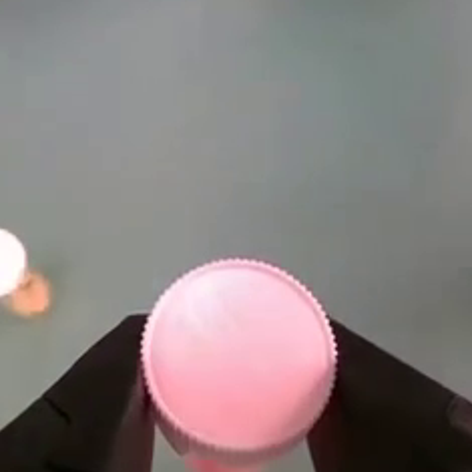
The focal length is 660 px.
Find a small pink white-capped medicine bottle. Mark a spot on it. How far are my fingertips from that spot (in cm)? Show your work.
Where the fingertips would meet: pixel (243, 353), depth ≈ 10.9 cm
Small pink white-capped medicine bottle: pixel (238, 364), depth ≈ 8.7 cm
Ahead = object depth − fingertip depth = 8.7 − 10.9 = -2.2 cm
Right of the fingertips ≈ -0.3 cm
Down from the fingertips ≈ -0.2 cm
Straight-line distance = √(ahead² + right² + down²) = √((-2.2)² + (-0.3)² + (-0.2)²) = 2.2 cm
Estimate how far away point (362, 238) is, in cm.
32.4
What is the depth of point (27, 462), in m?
0.061
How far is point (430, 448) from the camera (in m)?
0.065
